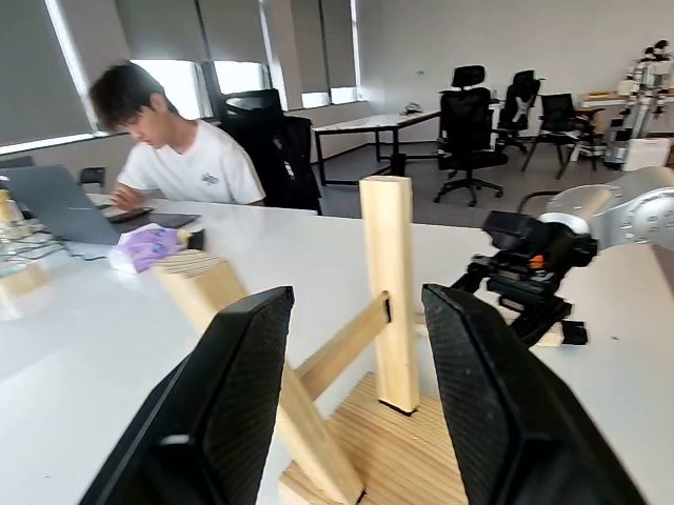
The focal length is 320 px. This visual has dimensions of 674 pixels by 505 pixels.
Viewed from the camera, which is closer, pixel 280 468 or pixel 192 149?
pixel 280 468

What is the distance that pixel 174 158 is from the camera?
113.4 centimetres

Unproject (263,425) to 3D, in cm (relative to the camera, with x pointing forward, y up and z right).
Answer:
(7.5, -3.6, -1.9)

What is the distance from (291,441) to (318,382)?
39 mm

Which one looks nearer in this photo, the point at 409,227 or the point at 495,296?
the point at 409,227

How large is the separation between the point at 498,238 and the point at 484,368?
0.822ft

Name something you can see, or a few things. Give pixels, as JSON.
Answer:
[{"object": "laptop", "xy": [64, 205]}]

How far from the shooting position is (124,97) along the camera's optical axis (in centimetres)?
94.3

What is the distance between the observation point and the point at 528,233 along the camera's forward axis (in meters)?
0.266

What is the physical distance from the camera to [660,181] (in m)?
0.285

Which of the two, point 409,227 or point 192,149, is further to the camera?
point 192,149

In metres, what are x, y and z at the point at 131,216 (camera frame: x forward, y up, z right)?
(1.020, 0.181, -0.685)

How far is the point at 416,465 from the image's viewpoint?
26.2cm

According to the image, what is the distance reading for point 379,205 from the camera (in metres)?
0.240

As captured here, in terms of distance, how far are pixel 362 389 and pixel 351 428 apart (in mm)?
45

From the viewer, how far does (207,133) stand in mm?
1106

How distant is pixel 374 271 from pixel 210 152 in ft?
3.480

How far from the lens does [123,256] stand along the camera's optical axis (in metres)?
0.654
